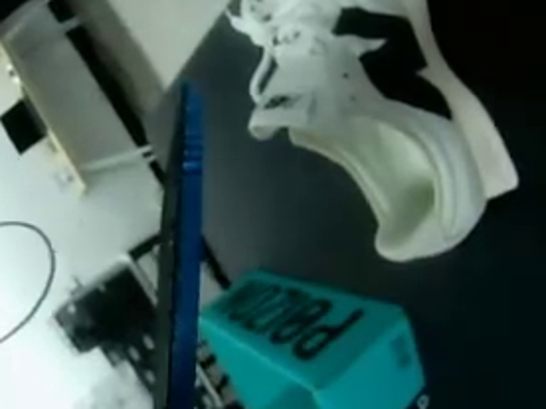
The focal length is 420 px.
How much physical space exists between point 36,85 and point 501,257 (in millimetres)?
3371

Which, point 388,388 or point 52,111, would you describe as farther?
point 52,111

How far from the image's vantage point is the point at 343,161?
313mm

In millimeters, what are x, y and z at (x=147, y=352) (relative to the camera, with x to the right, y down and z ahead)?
(-870, 1035, 2701)

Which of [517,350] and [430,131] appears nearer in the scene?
[430,131]

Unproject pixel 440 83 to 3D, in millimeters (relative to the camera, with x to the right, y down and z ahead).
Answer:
(120, -89, 273)

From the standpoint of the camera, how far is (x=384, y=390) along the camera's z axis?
46.3cm

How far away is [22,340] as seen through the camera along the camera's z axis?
257.9cm

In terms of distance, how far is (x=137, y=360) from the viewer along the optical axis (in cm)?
267.1

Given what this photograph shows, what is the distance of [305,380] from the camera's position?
0.435m

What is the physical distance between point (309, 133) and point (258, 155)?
0.290 metres

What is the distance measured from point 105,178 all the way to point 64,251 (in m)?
0.629

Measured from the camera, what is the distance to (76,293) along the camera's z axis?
2771mm

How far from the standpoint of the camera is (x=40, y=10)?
9.441 feet

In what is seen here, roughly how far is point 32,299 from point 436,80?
309.4 centimetres

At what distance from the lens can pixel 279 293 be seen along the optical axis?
2.202 ft

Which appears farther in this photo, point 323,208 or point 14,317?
point 14,317

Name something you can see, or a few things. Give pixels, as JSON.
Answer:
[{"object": "insole", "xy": [179, 247]}]
